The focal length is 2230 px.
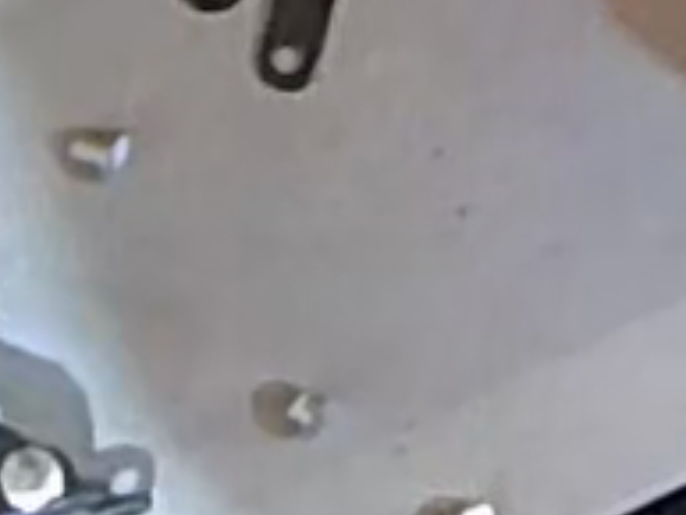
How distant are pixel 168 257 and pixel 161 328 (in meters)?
0.010

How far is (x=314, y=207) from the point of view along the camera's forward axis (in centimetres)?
31.8

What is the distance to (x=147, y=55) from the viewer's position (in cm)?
31.5

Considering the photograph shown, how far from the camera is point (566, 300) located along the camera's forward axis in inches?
12.67

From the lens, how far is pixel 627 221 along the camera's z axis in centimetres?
32.3

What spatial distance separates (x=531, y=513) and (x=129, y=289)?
65 millimetres

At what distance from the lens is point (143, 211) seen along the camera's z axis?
1.036 ft

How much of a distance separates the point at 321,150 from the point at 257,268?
0.75 inches

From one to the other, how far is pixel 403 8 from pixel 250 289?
0.149 ft

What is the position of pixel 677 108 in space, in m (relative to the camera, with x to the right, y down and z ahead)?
(0.048, -0.021, 0.325)

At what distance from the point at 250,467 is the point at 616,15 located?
0.273ft

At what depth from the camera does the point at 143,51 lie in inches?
12.41

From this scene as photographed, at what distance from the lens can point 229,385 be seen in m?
0.317

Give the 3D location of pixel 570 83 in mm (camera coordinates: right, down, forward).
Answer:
(32, -25, 323)

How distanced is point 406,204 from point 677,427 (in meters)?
0.049

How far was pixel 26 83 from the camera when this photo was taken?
0.313 m

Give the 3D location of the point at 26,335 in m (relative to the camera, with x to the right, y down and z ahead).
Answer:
(-0.044, 0.011, 0.312)

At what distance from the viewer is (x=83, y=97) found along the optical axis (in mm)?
314
